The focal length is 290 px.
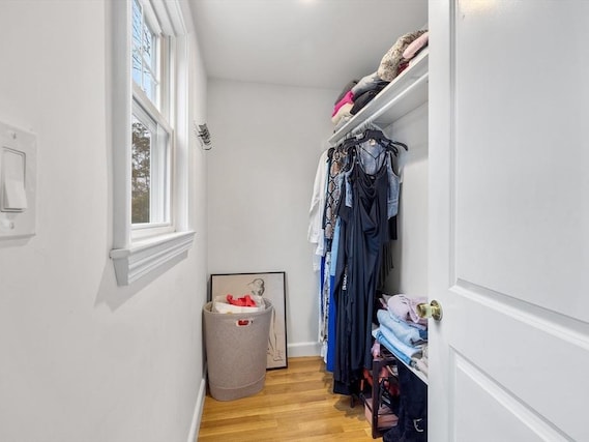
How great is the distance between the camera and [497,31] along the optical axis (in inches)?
27.8

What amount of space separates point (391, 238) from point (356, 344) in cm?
69

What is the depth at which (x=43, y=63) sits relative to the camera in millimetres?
405

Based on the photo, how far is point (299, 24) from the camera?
176 centimetres

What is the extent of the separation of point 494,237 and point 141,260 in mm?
874

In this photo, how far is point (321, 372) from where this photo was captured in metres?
2.37

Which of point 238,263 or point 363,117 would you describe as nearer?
point 363,117

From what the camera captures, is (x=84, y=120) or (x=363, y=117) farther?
(x=363, y=117)

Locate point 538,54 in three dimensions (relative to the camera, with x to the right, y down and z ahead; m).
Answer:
(0.51, -0.35, 0.60)

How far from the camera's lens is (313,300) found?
2.67 m

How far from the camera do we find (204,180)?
7.36 ft

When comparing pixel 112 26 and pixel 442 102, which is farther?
pixel 442 102

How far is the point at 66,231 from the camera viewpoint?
455 millimetres

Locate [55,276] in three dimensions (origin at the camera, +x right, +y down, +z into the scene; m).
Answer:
(-0.34, 0.08, 0.42)

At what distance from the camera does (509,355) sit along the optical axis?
0.66m

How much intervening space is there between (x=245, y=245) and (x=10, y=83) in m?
2.27

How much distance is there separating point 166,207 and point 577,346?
147cm

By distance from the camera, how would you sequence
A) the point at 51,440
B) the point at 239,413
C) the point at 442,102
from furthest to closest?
the point at 239,413, the point at 442,102, the point at 51,440

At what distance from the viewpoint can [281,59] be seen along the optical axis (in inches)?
85.1

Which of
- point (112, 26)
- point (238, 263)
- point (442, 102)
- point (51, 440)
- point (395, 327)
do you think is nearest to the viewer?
point (51, 440)

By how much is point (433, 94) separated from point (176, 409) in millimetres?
1559

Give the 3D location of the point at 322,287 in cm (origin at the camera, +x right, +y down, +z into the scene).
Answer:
(21, 50, 220)

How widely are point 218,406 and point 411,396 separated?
50.0 inches
